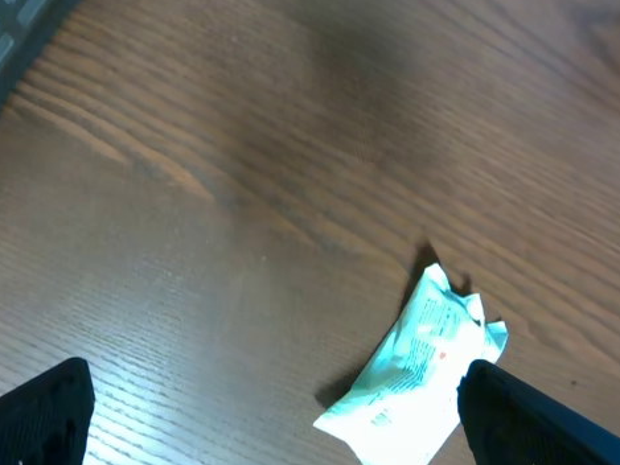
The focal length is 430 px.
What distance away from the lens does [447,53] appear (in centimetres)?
32.7

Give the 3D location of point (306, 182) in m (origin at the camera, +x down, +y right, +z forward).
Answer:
(-0.034, -0.004, 0.297)

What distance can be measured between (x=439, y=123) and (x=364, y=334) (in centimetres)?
16.2

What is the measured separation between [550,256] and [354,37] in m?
0.216

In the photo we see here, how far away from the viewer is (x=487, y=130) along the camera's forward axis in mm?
329

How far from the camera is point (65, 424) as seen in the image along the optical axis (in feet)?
0.267

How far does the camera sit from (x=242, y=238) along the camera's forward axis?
0.285 meters

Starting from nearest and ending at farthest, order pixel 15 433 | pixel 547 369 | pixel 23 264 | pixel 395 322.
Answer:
pixel 15 433
pixel 23 264
pixel 395 322
pixel 547 369

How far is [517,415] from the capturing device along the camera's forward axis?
0.248 ft

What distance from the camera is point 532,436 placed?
7.2cm

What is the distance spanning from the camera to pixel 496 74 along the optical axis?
33.4cm

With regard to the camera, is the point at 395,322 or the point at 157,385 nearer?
the point at 157,385

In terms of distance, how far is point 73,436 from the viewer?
0.084 m

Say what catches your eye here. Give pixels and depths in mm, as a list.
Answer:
- mint-green packet (415, 357): 277 mm

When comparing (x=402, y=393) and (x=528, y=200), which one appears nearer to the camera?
(x=402, y=393)

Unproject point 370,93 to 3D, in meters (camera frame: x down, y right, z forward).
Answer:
(-0.100, 0.043, 0.312)

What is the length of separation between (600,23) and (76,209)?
0.419 m

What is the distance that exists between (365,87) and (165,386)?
24.5 cm
